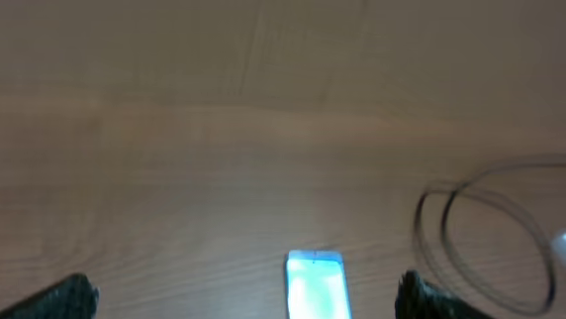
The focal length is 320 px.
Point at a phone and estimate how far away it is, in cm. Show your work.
Position in the image: (319, 305)
Endpoints: (287, 306), (349, 301)
Span in the image = √((349 - 287)² + (306 - 301)²) = 62 px
Physical span ≈ 7.8 cm
Distance = focal length × physical span / span in the image = 320 × 7.8 / 62 = 40.3 cm
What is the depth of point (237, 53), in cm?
47.9
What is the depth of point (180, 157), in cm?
47.7
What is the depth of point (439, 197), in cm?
51.5
